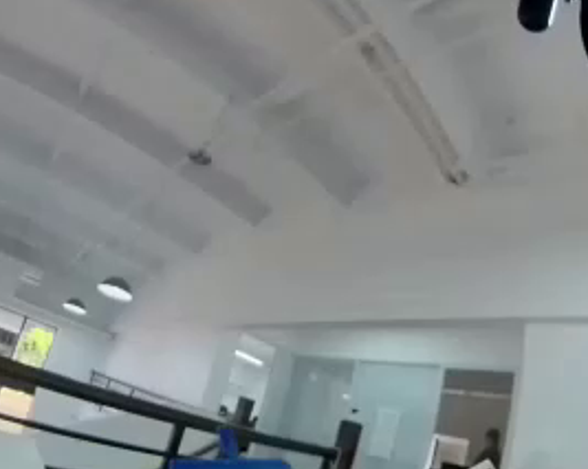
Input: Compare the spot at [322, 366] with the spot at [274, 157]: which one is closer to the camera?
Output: The spot at [274, 157] is nearer the lens.
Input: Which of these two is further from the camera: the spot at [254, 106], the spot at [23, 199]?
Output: The spot at [23, 199].
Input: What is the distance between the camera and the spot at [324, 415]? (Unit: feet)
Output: Roughly 15.7 feet from the viewpoint.
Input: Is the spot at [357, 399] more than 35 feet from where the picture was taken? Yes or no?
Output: No
